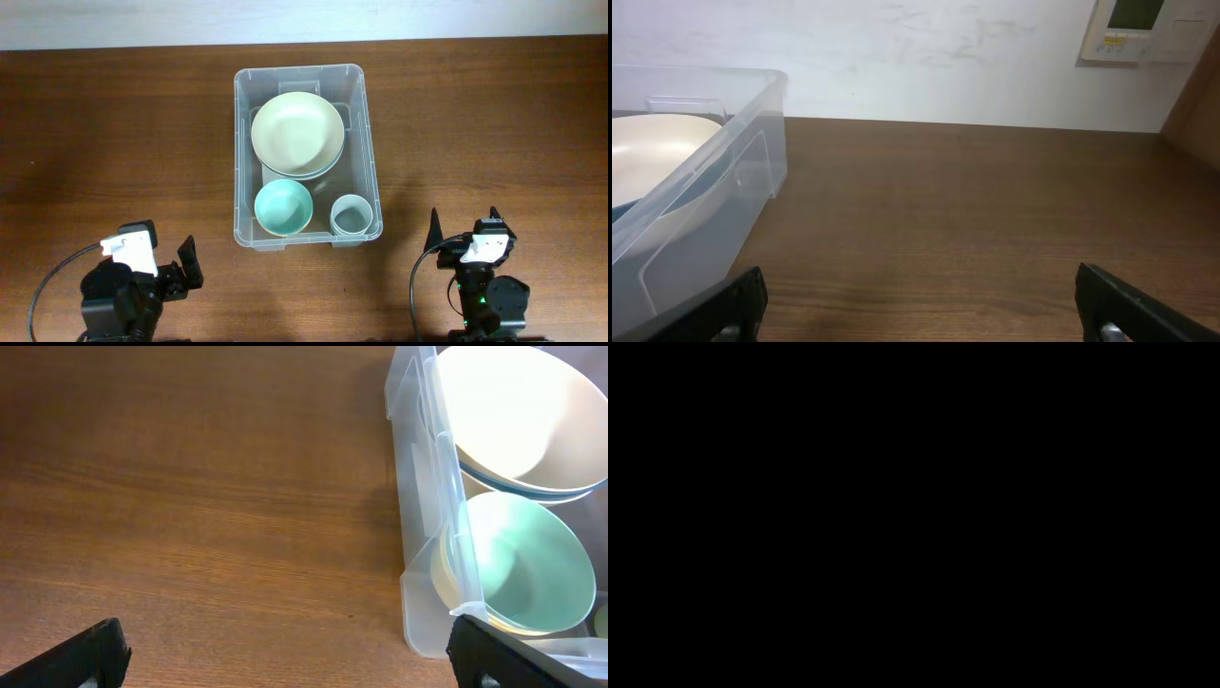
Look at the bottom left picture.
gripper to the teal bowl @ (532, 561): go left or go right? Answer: right
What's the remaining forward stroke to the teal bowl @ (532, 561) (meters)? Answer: 0.192m
